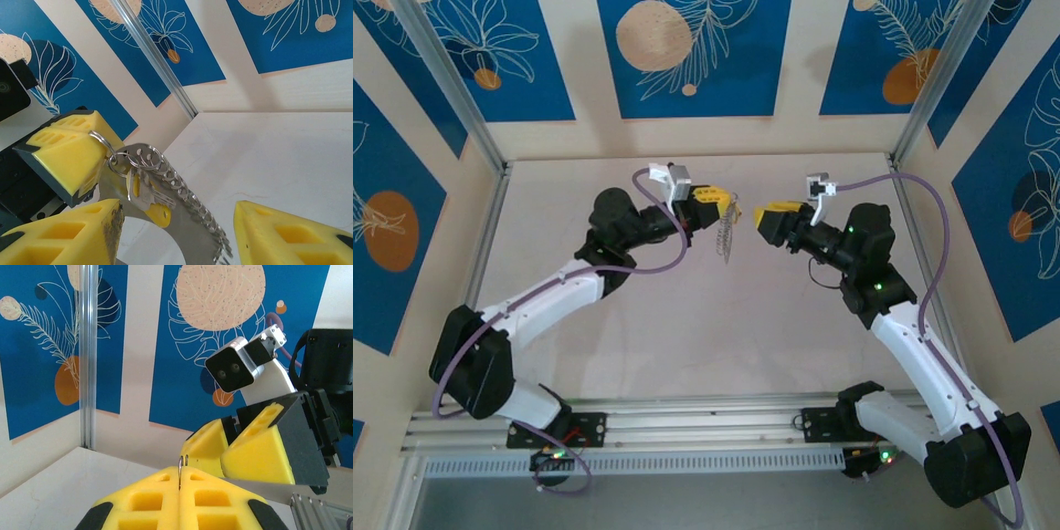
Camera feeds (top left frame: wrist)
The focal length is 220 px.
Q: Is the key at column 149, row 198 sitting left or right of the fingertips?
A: Left.
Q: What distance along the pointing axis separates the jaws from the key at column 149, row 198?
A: 31 millimeters.
